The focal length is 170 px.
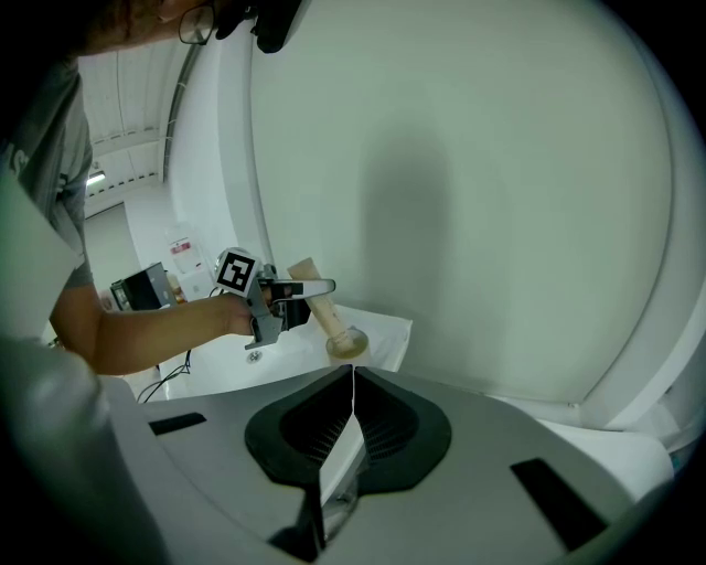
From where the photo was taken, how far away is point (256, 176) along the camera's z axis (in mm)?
633

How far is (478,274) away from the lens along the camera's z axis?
38.0 cm

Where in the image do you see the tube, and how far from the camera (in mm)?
[320,312], 279 mm

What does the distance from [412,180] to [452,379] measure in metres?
0.721

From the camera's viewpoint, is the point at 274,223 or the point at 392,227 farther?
the point at 274,223

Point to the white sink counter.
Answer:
(381, 331)

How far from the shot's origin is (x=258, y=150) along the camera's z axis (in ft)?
1.855

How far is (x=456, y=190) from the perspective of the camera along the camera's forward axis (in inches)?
13.00

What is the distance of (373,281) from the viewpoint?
562mm

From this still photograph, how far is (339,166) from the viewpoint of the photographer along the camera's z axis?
445 millimetres

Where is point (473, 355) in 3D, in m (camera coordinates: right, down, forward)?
(0.407, 0.255, 0.473)

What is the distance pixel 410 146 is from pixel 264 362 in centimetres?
75.2

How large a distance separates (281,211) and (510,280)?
82.1cm

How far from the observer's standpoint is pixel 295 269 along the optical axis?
0.284 meters

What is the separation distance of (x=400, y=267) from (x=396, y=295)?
9.9 cm

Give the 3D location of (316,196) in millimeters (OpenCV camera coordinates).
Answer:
(-133, -290, 531)

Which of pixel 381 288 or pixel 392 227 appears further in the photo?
pixel 381 288

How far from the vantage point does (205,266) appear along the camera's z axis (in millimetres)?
1138

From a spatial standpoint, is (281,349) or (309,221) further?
(309,221)
